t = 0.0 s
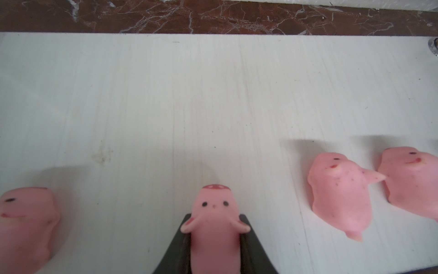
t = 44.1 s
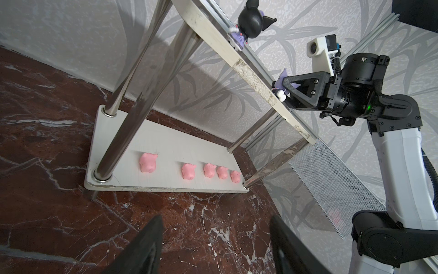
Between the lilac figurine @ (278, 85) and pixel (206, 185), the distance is 31 cm.
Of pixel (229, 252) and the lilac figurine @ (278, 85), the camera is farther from pixel (229, 252).
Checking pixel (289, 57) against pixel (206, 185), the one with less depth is pixel (206, 185).
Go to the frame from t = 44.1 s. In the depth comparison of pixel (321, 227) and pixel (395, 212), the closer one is pixel (395, 212).
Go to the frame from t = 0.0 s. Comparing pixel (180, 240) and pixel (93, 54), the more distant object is pixel (93, 54).
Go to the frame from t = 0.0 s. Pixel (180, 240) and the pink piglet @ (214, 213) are 2 cm apart.
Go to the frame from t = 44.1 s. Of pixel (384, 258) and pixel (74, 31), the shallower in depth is pixel (384, 258).
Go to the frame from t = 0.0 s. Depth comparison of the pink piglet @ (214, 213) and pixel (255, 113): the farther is pixel (255, 113).
